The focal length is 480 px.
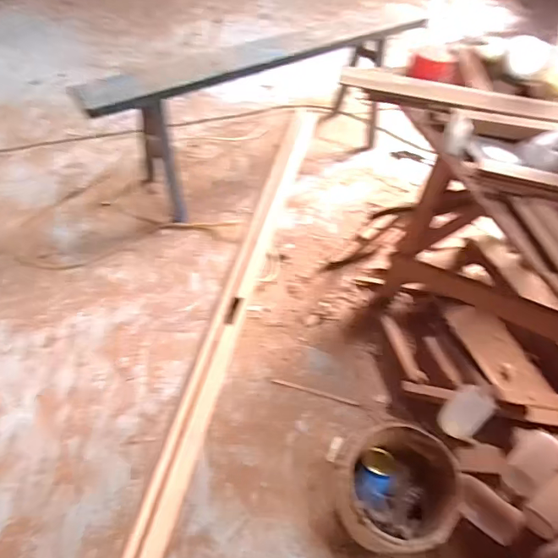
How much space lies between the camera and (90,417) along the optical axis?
1.332 m

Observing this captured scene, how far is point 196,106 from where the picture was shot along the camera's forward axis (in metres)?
2.211

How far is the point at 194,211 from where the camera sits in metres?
1.822

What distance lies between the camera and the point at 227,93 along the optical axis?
88.78 inches

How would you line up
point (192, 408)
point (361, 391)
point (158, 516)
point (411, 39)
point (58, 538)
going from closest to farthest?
point (158, 516) → point (192, 408) → point (58, 538) → point (361, 391) → point (411, 39)

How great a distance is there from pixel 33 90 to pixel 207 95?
2.430ft

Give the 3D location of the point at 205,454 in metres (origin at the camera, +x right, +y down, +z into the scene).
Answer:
(-0.199, 0.472, 1.281)

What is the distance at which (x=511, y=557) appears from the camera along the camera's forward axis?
1139 millimetres

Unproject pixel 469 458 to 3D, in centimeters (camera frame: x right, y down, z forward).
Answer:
(52.4, 49.4, 131.0)

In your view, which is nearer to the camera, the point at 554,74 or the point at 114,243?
the point at 554,74

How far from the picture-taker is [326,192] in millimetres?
1910

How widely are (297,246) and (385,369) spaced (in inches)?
21.72

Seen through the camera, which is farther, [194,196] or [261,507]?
[194,196]

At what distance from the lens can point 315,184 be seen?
74.40 inches

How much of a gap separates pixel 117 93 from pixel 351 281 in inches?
37.68

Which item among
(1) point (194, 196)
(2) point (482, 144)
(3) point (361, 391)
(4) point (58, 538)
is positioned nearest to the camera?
(2) point (482, 144)

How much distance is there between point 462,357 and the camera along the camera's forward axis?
1543 millimetres

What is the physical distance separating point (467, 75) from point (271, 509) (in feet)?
3.825

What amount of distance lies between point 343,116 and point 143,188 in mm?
956

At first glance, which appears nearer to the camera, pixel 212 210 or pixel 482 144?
pixel 482 144

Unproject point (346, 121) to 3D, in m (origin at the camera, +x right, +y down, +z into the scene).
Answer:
(0.304, -0.714, 2.155)

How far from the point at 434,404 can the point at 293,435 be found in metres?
0.413

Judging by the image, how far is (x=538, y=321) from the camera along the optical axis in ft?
4.022
